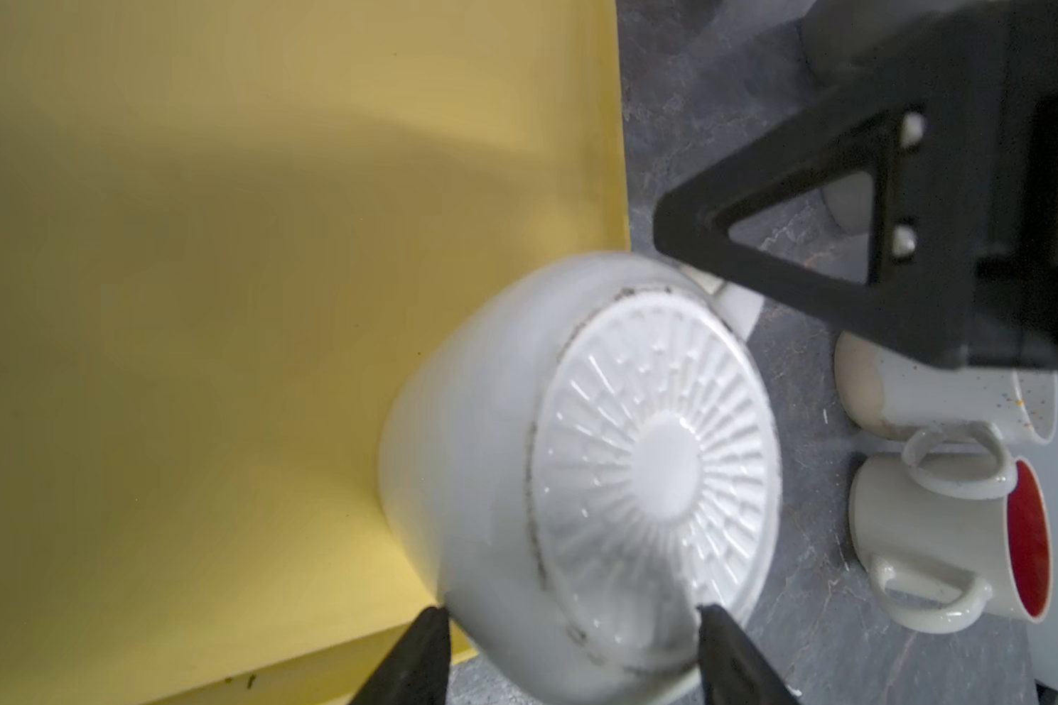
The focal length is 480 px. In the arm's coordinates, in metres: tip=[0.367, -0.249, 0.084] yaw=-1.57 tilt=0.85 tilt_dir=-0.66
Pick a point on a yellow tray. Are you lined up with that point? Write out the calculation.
Yellow tray: pixel (192, 290)
Going straight down, the gripper lands at: (569, 630)
Offset right in the image ≈ -0.070 m
Offset up in the image ≈ 0.072 m
Image right, in the arm's axes = (cos(yaw), sin(yaw)) = (cos(-1.57), sin(-1.57)) = (0.001, -1.000)
Image up, in the arm's axes = (-sin(yaw), cos(yaw)) = (1.000, 0.001)
Move = offset right * image right + offset up * image up = -0.070 * (0.001, -1.000) + 0.072 * (1.000, 0.001) = (0.072, 0.070) m
Target = tip + move = (0.367, -0.249) + (0.072, 0.070) = (0.439, -0.179) m
Distance to move = sqrt(0.072^2 + 0.070^2) = 0.100 m
Lined up (within 0.02 m)? 0.100 >= 0.02, so no
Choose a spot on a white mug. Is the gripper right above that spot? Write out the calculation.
White mug: pixel (583, 482)
Going straight down, the gripper lands at: (569, 630)
Offset right in the image ≈ -0.007 m, after correcting for the viewing angle (in raw pixels, the point is right of the landing spot)
Offset up in the image ≈ 0.028 m
Image right, in the arm's axes = (cos(yaw), sin(yaw)) = (cos(-1.57), sin(-1.57)) = (0.001, -1.000)
Image up, in the arm's axes = (-sin(yaw), cos(yaw)) = (1.000, 0.001)
Move = offset right * image right + offset up * image up = -0.007 * (0.001, -1.000) + 0.028 * (1.000, 0.001) = (0.028, 0.007) m
Target = tip + move = (0.367, -0.249) + (0.028, 0.007) = (0.395, -0.242) m
Distance to move = sqrt(0.028^2 + 0.007^2) = 0.029 m
Lined up (within 0.02 m)? 0.029 >= 0.02, so no
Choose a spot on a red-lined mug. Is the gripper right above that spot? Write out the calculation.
Red-lined mug: pixel (959, 540)
Going straight down, the gripper lands at: (569, 630)
Offset right in the image ≈ 0.268 m
Offset up in the image ≈ -0.015 m, after correcting for the viewing angle (in raw pixels, the point is above the landing spot)
Image right, in the arm's axes = (cos(yaw), sin(yaw)) = (cos(-1.57), sin(-1.57)) = (0.001, -1.000)
Image up, in the arm's axes = (-sin(yaw), cos(yaw)) = (1.000, 0.001)
Move = offset right * image right + offset up * image up = 0.268 * (0.001, -1.000) + (-0.015) * (1.000, 0.001) = (-0.015, -0.268) m
Target = tip + move = (0.367, -0.249) + (-0.015, -0.268) = (0.352, -0.517) m
Distance to move = sqrt((-0.015)^2 + (-0.268)^2) = 0.268 m
Lined up (within 0.02 m)? 0.268 >= 0.02, so no
